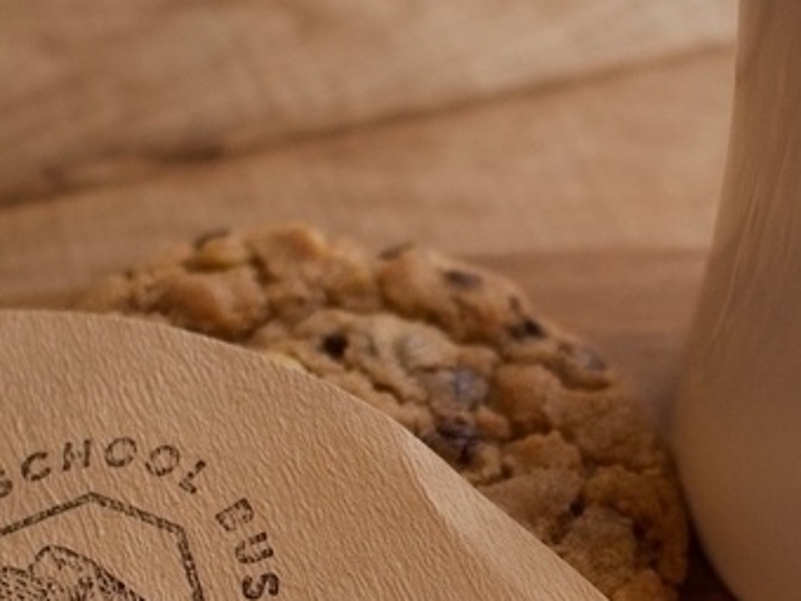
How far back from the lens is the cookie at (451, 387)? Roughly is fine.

Approximately 32 centimetres.

